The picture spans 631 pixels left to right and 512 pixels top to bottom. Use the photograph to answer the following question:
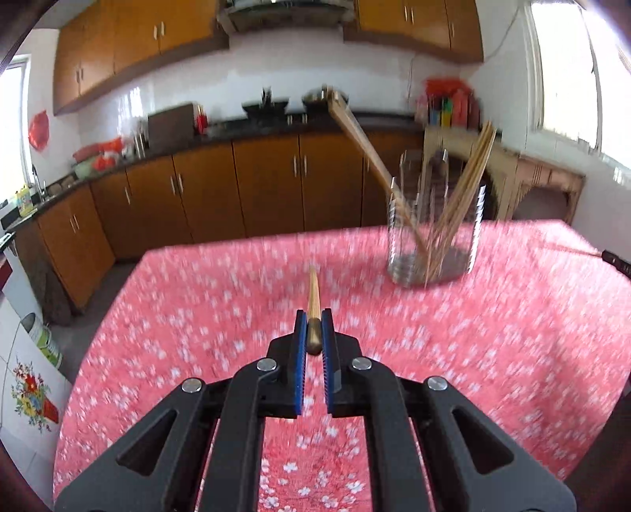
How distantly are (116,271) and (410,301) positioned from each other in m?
1.93

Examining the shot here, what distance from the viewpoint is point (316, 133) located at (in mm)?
1241

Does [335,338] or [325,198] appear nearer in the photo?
[335,338]

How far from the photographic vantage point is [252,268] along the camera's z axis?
36.8 centimetres

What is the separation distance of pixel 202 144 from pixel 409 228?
130.1 centimetres

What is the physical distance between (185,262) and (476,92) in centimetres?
237.4

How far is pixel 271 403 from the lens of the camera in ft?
0.21

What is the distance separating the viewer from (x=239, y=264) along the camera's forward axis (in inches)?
14.78

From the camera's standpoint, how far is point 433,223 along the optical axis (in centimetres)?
29.6

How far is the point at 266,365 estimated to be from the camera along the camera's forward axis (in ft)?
0.25

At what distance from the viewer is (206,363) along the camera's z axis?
224 mm

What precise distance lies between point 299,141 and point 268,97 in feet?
1.30

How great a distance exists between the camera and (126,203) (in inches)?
49.04

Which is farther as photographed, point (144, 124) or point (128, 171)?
point (144, 124)

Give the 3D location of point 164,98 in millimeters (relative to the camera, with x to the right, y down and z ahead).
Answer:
(-1204, -1264, 1361)

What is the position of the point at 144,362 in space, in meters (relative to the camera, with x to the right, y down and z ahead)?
(-0.199, 0.124, 0.213)

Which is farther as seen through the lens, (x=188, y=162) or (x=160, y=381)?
(x=188, y=162)
